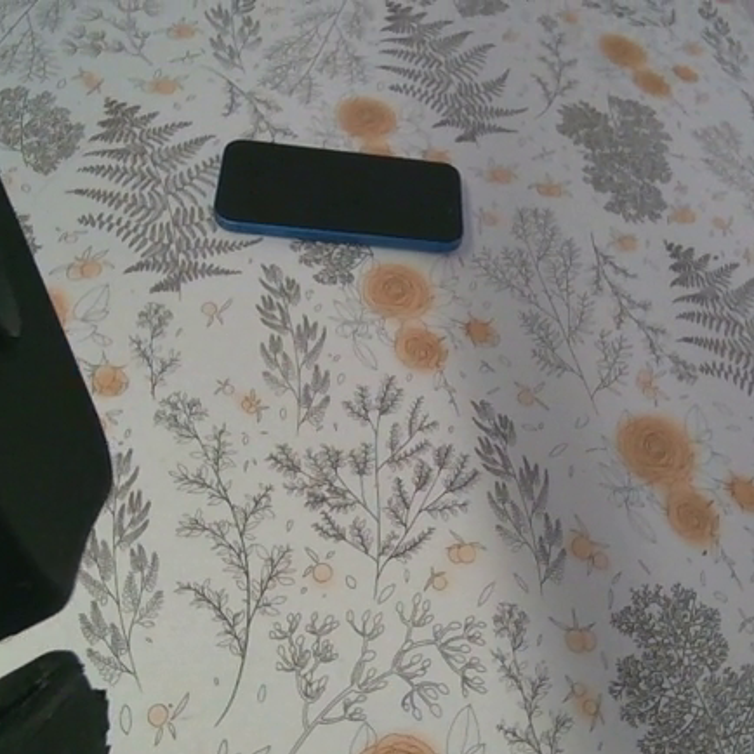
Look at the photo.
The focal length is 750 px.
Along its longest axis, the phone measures 14.8 cm.
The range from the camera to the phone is 45.1 cm.
